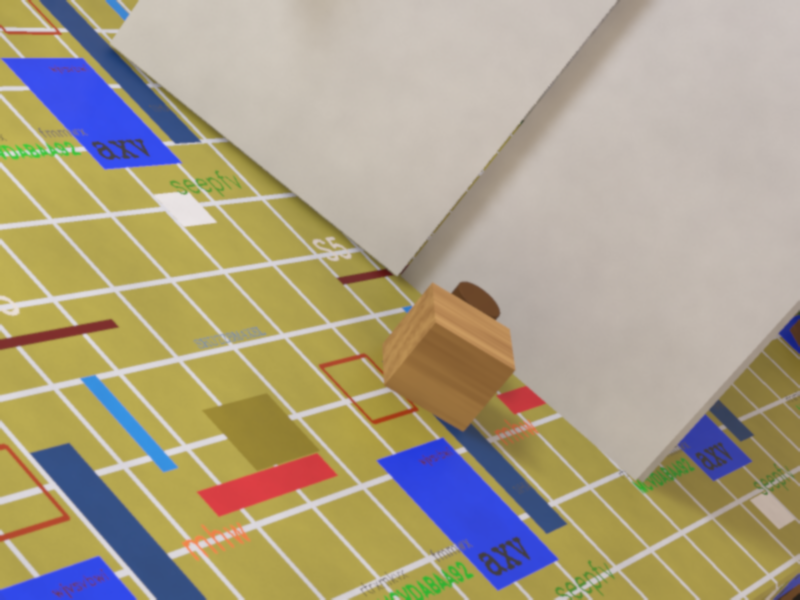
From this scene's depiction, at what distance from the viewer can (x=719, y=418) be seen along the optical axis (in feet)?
3.955

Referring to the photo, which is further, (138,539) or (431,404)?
(431,404)

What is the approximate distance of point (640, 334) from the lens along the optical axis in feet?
3.450

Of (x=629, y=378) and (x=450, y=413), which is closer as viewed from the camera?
(x=450, y=413)

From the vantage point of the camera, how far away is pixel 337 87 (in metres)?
1.054

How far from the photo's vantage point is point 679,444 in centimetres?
114.1

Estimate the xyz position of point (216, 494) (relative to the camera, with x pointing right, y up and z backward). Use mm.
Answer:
(-71, -75, -823)

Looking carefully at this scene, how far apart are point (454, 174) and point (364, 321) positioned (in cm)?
9.0

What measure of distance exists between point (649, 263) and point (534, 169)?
73 millimetres

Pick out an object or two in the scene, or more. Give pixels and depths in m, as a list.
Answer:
- block [447,357]: 0.974 m

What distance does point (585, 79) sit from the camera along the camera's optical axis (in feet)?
3.378

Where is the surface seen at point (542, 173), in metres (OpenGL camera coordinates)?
(0.070, 0.062, -1.048)

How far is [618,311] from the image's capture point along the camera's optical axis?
1.053m

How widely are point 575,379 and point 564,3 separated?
18.9cm

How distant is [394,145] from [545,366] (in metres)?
0.134

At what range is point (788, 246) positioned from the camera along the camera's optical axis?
3.336ft

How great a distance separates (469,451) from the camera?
98.3 cm

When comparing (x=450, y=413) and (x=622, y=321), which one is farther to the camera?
(x=622, y=321)
